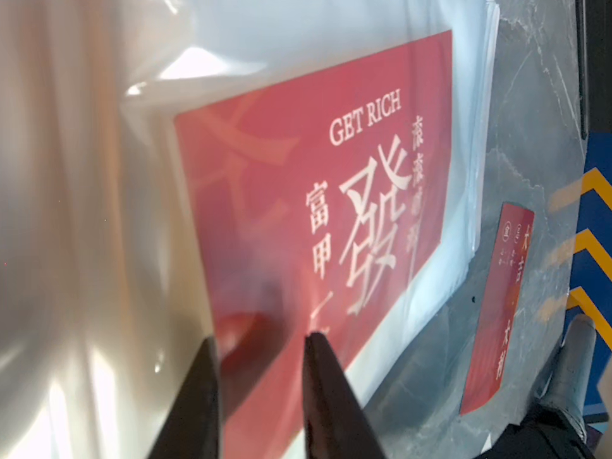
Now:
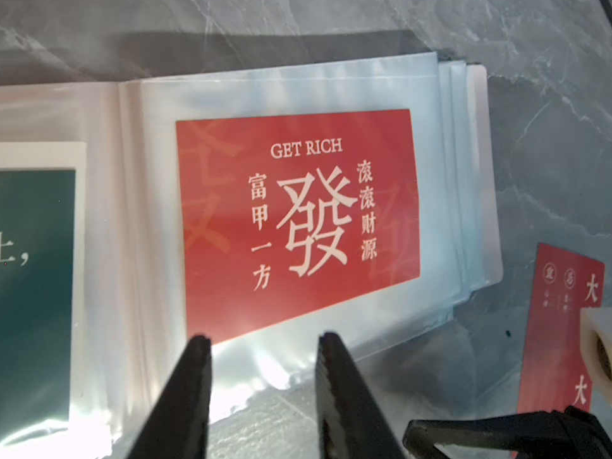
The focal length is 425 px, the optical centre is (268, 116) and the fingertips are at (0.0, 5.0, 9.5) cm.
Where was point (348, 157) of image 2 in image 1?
[405, 115]
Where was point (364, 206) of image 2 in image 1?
[415, 182]
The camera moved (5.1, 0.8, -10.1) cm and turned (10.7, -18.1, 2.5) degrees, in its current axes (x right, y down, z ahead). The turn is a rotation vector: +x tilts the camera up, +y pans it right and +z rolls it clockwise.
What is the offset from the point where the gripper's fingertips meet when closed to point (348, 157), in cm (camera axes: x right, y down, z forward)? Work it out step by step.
Same point in image 1: (405, 115)
Lens distortion: small
Without the rotation = (405, 115) rotated by (-10.7, 18.1, -2.5) degrees = (583, 192)
Disparity in x = 583 - 348 = 235 px
Pixels from centre = 583 - 268 = 315 px
Depth = (focal length * move right - pixels from centre * move ahead) / disparity = (425 * 5.1 - 315 * (-10.1)) / 235 = (2167.5 - (-3181.5)) / 235 = 5349 / 235 = 22.8 cm
Right of the camera = (x - centre x) * depth / focal length = (348 - 268) * 22.8 / 425 = 4.3 cm
Down from the camera = (y - centre y) * depth / focal length = (157 - 116) * 22.8 / 425 = 2.2 cm
Offset = (right, down, depth) - fingertips = (4.3, 2.2, 22.8) - (0.0, 5.0, 9.5) = (4.3, -2.8, 13.3) cm
Between the fingers? no
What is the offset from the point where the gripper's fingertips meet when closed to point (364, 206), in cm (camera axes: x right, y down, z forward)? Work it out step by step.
Same point in image 1: (415, 182)
Lens distortion: small
Without the rotation = (415, 182) rotated by (-10.7, 18.1, -2.5) degrees = (610, 277)
Disparity in x = 610 - 364 = 246 px
Pixels from centre = 610 - 268 = 342 px
Depth = (focal length * move right - pixels from centre * move ahead) / disparity = (425 * 5.1 - 342 * (-10.1)) / 246 = (2167.5 - (-3454.2)) / 246 = 5621.7 / 246 = 22.9 cm
Right of the camera ≈ 5.2 cm
Down from the camera ≈ 4.5 cm
Offset = (right, down, depth) - fingertips = (5.2, 4.5, 22.9) - (0.0, 5.0, 9.5) = (5.2, -0.5, 13.4) cm
Between the fingers? no
